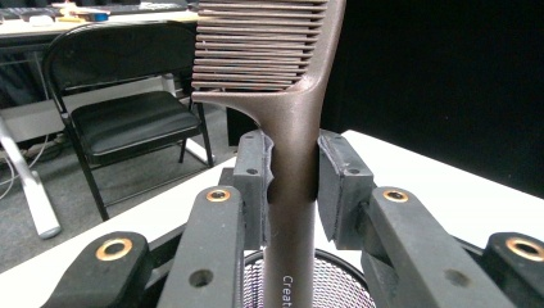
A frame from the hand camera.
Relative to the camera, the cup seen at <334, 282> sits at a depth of 6.1 inches.
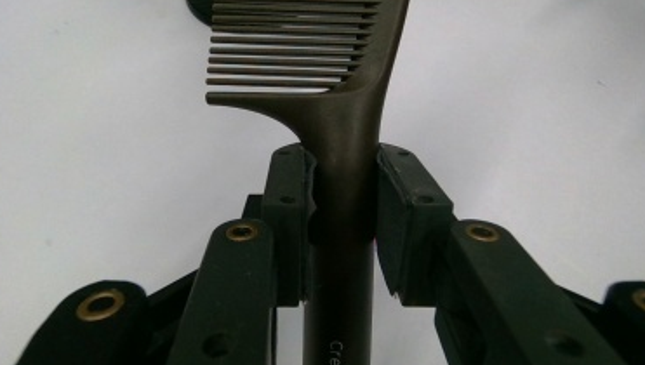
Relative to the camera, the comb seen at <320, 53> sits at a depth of 3.7 inches.
